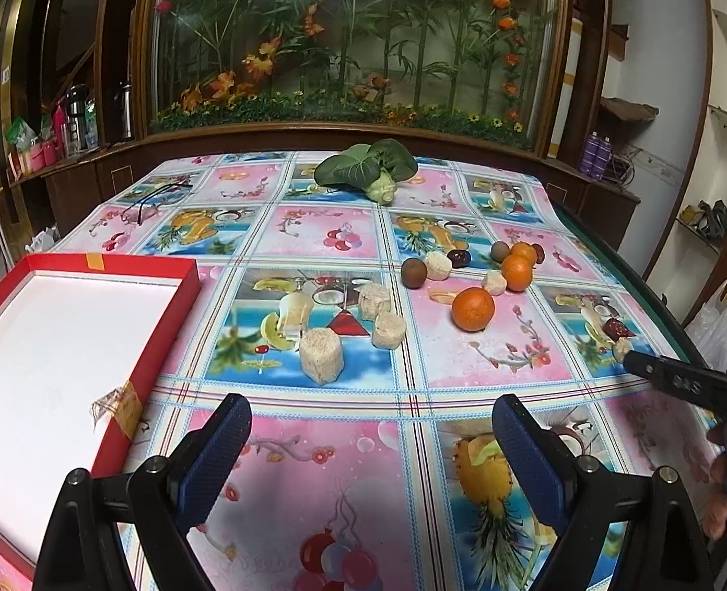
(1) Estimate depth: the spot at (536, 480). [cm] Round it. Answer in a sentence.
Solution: The distance from the camera to the spot at (536, 480) is 7 centimetres.
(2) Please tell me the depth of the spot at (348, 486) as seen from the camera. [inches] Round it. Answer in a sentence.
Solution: Along the camera's viewing axis, the spot at (348, 486) is 5 inches out.
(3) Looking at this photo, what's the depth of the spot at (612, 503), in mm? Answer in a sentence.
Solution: The z-distance from the camera to the spot at (612, 503) is 44 millimetres.
